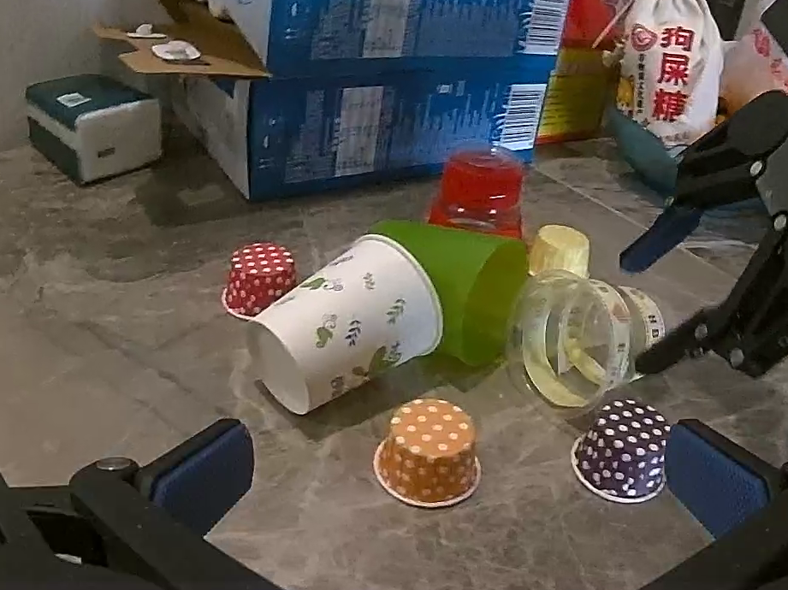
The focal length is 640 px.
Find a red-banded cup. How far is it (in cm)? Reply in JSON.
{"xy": [480, 191], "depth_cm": 42.8}
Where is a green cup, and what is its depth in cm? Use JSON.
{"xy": [471, 285], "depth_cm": 31.8}
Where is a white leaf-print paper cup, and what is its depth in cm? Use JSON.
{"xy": [347, 323], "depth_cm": 28.5}
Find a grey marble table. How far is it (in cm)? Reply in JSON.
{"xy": [74, 289], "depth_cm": 34.7}
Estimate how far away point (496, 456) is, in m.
0.30
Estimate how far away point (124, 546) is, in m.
0.07
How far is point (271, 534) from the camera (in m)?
0.24
